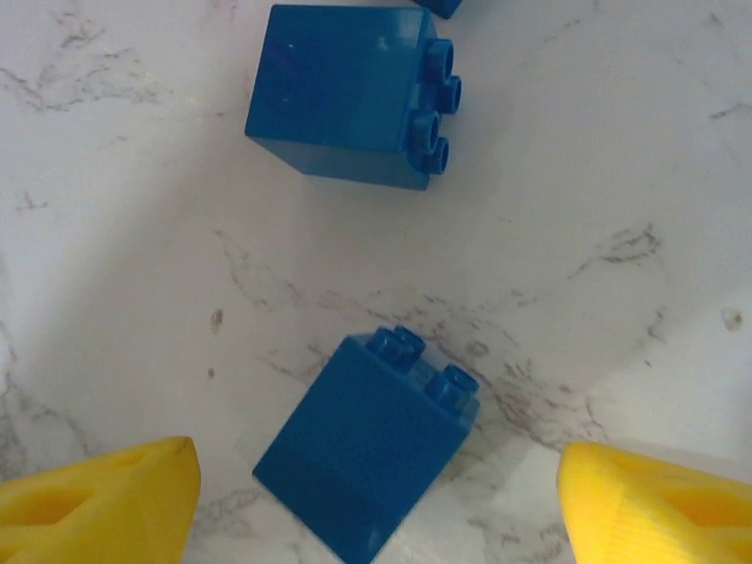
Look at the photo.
| lens-to-loose blue brick distance | 9.4 cm. |
